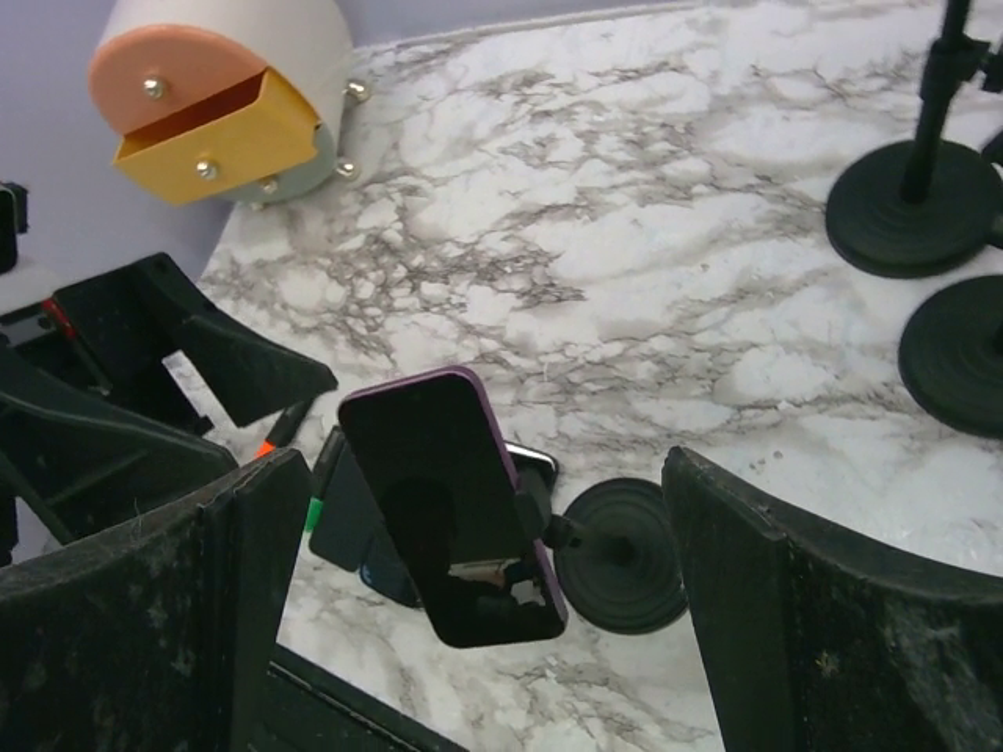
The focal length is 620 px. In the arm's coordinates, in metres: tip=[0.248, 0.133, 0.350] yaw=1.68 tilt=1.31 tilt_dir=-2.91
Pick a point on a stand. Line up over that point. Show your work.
Stand: pixel (952, 337)
Going straight down, the gripper lands at: (705, 582)
Gap right in the image: about 0.180 m
Gap up in the image: about 0.141 m
Image right, in the arm's axes = (cos(yaw), sin(yaw)) = (cos(1.68), sin(1.68)) = (-0.109, 0.994)
Image up, in the arm's axes = (-sin(yaw), cos(yaw)) = (-0.994, -0.109)
Move = gap right * image right + gap up * image up = 0.180 * (-0.109, 0.994) + 0.141 * (-0.994, -0.109) = (-0.160, 0.164) m
New position = tip + move = (0.248, 0.133) + (-0.160, 0.164) = (0.088, 0.297) m
Length of the move = sqrt((-0.160)^2 + 0.164^2) = 0.229 m
Lined up already (within 0.02 m)? 0.229 >= 0.02, so no
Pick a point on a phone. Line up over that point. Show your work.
Phone: pixel (423, 437)
Going straight down, the gripper lands at: (705, 582)
Gap right in the image: about -0.077 m
Gap up in the image: about 0.045 m
Image right, in the arm's axes = (cos(yaw), sin(yaw)) = (cos(1.68), sin(1.68)) = (-0.109, 0.994)
Image up, in the arm's axes = (-sin(yaw), cos(yaw)) = (-0.994, -0.109)
Move = gap right * image right + gap up * image up = -0.077 * (-0.109, 0.994) + 0.045 * (-0.994, -0.109) = (-0.036, -0.081) m
New position = tip + move = (0.248, 0.133) + (-0.036, -0.081) = (0.212, 0.052) m
Length of the move = sqrt((-0.036)^2 + (-0.081)^2) = 0.089 m
Lined up already (within 0.02 m)? 0.089 >= 0.02, so no
